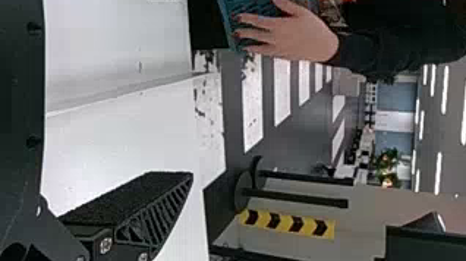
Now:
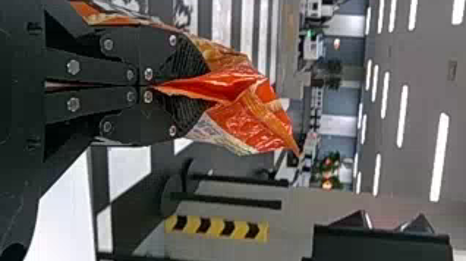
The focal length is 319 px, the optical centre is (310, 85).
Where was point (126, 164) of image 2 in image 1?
[205, 164]
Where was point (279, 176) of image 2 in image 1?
[339, 174]
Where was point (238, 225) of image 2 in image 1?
[306, 221]
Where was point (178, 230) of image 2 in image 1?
[250, 224]
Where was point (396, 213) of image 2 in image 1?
out of view
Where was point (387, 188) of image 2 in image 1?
[451, 187]
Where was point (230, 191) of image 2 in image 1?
[295, 188]
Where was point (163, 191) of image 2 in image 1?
[236, 187]
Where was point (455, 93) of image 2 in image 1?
out of view
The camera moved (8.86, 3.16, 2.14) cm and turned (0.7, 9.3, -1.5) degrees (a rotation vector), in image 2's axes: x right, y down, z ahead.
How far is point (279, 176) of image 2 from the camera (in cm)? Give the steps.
In image 1: (339, 174)
Lens distortion: small
Without the rotation = (339, 174) rotated by (-0.7, -9.3, 1.5) degrees = (285, 178)
Shift in x = 285 - 279 = 6 px, too small to triangulate
Estimated depth ≈ 624.5 cm
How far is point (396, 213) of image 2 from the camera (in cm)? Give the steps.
In image 1: out of view, so can't triangulate
Estimated depth ≈ 277.0 cm
